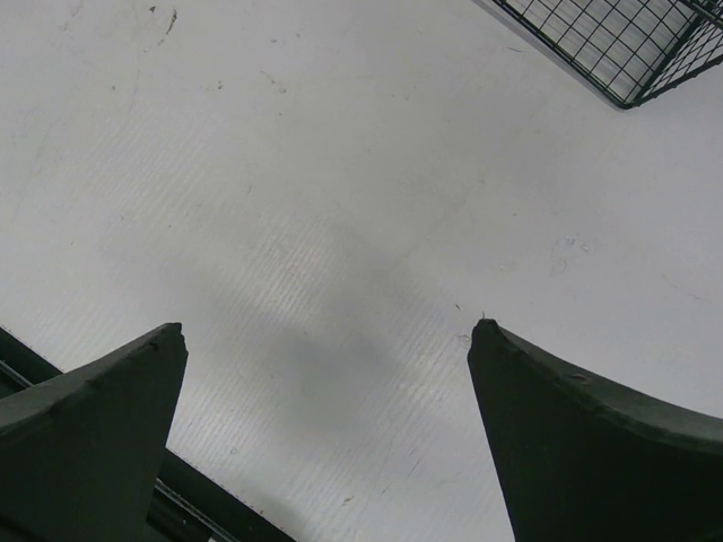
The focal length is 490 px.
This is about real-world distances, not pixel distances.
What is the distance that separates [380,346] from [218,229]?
129 mm

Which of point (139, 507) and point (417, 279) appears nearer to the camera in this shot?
point (139, 507)

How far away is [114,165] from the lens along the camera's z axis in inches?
12.37

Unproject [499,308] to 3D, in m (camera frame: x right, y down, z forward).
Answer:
(0.088, 0.024, 0.319)

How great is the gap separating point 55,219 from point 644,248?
0.39 m

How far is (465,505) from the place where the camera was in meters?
0.31

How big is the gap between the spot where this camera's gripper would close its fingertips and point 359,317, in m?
0.17

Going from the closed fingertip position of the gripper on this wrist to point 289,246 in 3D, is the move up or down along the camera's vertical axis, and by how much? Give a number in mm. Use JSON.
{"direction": "up", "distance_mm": 35}

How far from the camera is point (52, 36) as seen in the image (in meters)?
0.32

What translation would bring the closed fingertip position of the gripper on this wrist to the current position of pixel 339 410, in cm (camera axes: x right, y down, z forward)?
(-0.4, 7.0, 16.1)

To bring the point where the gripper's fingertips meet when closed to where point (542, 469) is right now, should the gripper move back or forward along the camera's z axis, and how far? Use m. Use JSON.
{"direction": "back", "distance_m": 0.047}

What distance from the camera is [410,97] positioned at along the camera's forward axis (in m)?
0.33

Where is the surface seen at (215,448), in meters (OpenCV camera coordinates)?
(-0.094, 0.114, 0.305)

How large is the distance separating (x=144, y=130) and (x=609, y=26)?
31.9 centimetres

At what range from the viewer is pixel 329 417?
1.016ft

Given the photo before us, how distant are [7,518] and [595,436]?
9.0 centimetres

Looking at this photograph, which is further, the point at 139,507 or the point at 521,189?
the point at 521,189

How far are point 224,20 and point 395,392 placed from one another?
0.27 metres

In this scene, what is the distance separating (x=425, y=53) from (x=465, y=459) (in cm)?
26.6

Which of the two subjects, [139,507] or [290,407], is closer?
[139,507]

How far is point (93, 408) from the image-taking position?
0.09 metres

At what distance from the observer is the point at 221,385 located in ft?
1.01

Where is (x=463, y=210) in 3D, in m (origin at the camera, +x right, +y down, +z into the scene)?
(0.066, -0.039, 0.323)

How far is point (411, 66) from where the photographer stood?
328mm

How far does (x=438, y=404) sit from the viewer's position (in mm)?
313
